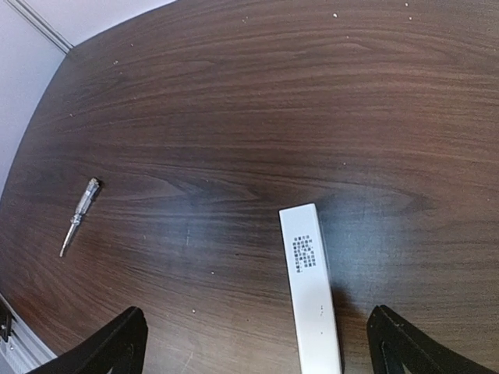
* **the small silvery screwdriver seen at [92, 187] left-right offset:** 22.3 centimeters to the left.
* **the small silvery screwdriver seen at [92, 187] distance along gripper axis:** 22.7 centimeters.
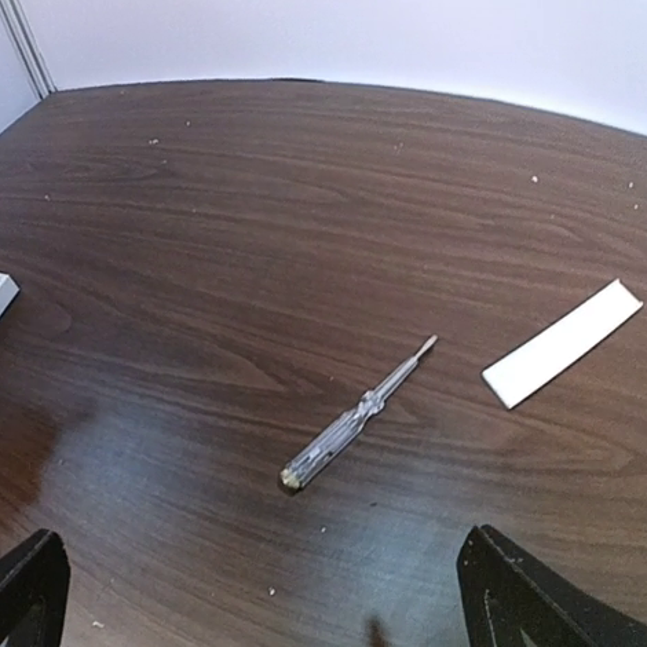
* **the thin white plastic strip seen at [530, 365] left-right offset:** 17.0 centimeters to the right.
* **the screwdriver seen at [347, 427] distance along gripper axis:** 14.6 centimeters.
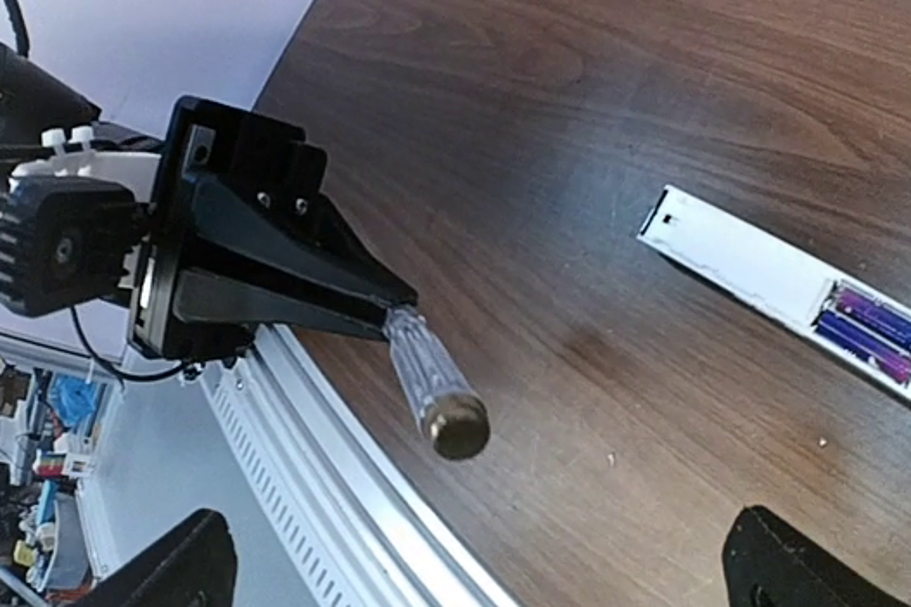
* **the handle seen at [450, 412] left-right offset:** 0.6 centimeters to the left.
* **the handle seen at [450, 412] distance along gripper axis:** 2.9 centimeters.
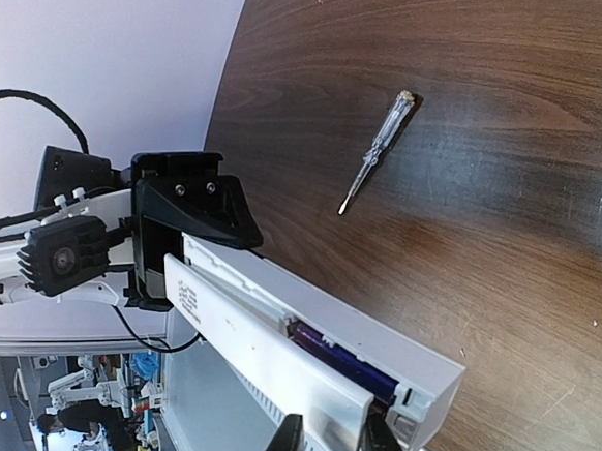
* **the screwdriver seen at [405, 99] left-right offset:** 6.4 centimeters to the right.
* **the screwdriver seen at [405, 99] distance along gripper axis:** 23.6 centimeters.
